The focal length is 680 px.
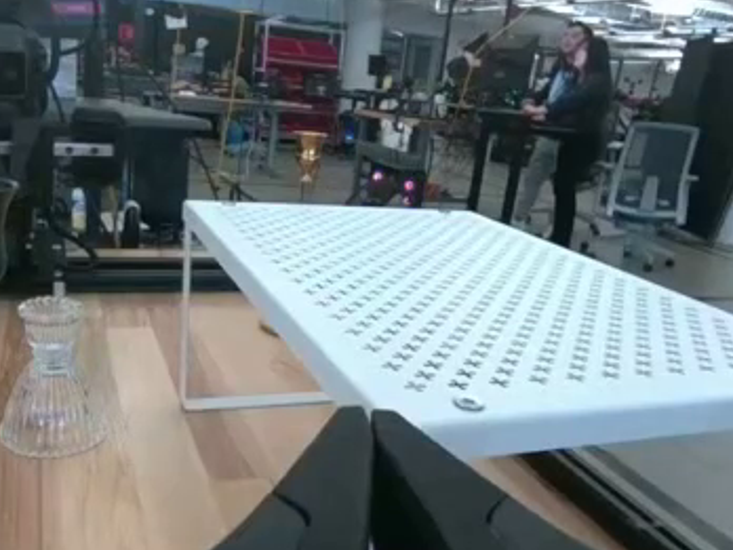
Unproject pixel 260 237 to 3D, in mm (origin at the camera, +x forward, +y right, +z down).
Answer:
(383, -60, -21)

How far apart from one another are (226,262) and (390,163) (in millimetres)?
3411

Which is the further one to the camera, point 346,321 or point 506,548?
point 346,321

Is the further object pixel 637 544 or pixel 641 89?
pixel 641 89

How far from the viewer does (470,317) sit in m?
0.29

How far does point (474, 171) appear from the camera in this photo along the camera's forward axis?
3.83m

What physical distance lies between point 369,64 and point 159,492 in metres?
3.95

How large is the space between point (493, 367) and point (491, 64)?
12.345ft

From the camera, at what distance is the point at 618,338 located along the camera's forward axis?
0.30m

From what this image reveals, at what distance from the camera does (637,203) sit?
4074 millimetres

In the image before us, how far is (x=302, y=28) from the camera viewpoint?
393.0 cm

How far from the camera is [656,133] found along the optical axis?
3.96 metres

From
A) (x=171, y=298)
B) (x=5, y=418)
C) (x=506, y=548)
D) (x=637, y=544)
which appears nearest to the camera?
(x=506, y=548)

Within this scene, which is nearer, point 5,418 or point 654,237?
point 5,418

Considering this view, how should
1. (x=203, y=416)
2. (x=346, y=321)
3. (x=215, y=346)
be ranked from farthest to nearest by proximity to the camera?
1. (x=215, y=346)
2. (x=203, y=416)
3. (x=346, y=321)

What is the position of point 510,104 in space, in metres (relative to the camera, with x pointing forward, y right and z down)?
(3.772, 0.751, -0.895)

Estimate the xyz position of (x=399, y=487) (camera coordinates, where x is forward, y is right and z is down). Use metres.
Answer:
(0.078, 0.004, 0.024)

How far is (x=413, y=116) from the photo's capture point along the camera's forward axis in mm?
3865

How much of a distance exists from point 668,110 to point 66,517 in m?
4.52

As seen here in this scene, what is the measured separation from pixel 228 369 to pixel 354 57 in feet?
12.34

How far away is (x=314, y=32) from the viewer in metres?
3.96

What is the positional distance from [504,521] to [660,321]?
0.29 metres

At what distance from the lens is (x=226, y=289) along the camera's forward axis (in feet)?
2.54
